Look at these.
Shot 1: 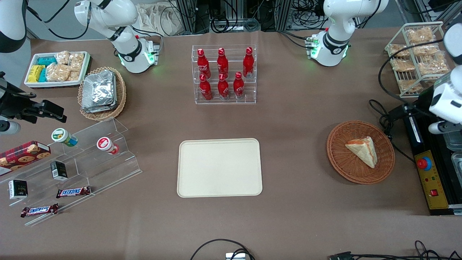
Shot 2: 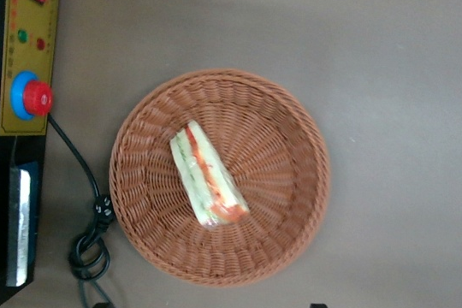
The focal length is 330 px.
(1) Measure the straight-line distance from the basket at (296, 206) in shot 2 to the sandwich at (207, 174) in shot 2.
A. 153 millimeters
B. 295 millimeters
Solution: A
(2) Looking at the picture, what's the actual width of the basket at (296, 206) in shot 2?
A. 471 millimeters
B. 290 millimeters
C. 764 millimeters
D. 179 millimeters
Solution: B
